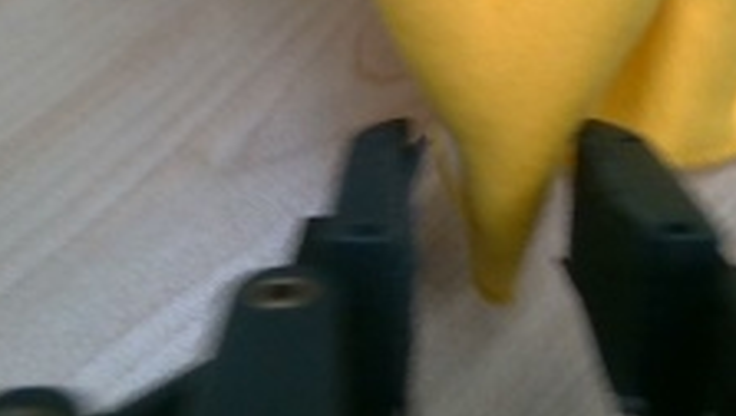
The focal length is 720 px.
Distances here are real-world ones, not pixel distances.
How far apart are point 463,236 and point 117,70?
7.3 cm

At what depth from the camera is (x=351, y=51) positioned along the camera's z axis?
14.2 cm

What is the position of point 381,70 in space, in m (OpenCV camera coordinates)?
(0.003, -0.027, 0.141)

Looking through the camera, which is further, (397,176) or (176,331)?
(176,331)

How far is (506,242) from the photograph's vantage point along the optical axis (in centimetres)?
9.7

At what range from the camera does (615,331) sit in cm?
8.0

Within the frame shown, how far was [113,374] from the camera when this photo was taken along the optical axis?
0.401ft

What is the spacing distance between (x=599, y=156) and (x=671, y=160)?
41mm

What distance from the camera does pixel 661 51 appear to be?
111mm

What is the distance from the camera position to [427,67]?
9.0 cm

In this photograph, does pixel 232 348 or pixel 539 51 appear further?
pixel 539 51

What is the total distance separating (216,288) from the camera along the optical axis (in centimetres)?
12.7

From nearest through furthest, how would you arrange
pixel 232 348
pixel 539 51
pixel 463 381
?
1. pixel 232 348
2. pixel 539 51
3. pixel 463 381

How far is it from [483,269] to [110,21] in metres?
0.09

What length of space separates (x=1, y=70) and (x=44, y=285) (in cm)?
4.3

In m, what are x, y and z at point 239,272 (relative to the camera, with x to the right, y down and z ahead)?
(-0.022, 0.011, 0.128)

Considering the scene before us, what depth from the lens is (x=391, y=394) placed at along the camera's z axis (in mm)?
78

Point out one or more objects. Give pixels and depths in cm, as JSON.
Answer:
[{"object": "skirt hem", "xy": [513, 90], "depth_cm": 8.9}]
